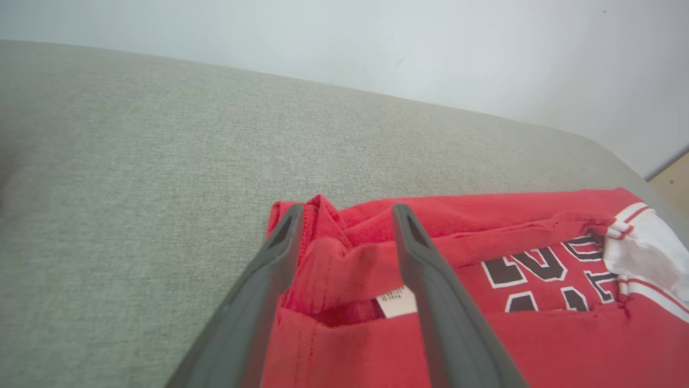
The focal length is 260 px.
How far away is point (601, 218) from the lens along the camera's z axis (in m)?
0.227

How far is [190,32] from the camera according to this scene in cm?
37.9

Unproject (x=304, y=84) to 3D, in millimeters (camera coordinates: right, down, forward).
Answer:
(-48, -141, 298)

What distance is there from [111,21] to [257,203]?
42.7cm

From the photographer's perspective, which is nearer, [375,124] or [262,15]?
[375,124]

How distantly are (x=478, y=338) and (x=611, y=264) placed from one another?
25.6cm

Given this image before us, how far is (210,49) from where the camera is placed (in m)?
0.400

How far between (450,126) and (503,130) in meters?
0.113

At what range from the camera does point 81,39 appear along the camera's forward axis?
0.352 m

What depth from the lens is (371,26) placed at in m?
0.423

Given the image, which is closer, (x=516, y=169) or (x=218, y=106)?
(x=218, y=106)

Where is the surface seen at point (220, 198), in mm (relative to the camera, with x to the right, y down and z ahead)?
(-76, -5, 157)

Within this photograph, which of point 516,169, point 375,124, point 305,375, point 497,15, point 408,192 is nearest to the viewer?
point 305,375

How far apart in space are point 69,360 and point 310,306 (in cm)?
9.9

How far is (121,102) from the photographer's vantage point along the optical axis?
0.191 metres

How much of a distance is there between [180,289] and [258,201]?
2.53 inches

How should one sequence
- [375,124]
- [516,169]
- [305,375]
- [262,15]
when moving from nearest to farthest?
[305,375], [375,124], [516,169], [262,15]

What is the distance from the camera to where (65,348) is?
0.097 m

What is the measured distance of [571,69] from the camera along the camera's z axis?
550mm

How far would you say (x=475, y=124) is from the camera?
365 mm

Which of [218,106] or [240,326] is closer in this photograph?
[240,326]

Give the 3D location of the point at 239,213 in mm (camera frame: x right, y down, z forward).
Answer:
(-64, 4, 155)

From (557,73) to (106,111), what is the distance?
77.6cm
